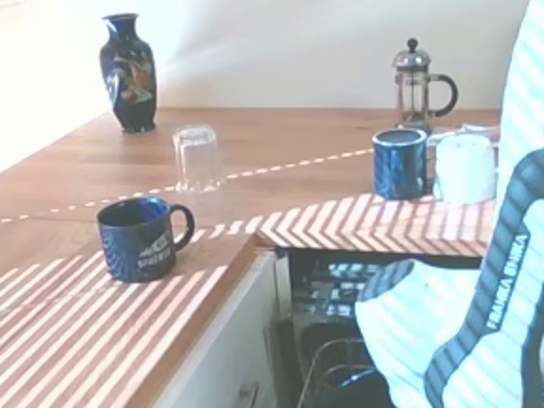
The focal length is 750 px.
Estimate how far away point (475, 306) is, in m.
0.604
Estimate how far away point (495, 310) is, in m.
0.595
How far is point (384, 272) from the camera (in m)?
0.754
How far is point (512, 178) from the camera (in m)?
0.578
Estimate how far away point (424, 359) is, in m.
0.720
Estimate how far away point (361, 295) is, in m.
0.742
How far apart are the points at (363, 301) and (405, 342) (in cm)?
5.6
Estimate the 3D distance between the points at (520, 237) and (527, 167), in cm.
5.4
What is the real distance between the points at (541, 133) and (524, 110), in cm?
2.4
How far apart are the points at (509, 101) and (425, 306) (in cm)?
21.8
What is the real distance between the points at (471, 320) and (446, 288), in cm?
10.6
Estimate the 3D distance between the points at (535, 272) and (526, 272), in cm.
0.7
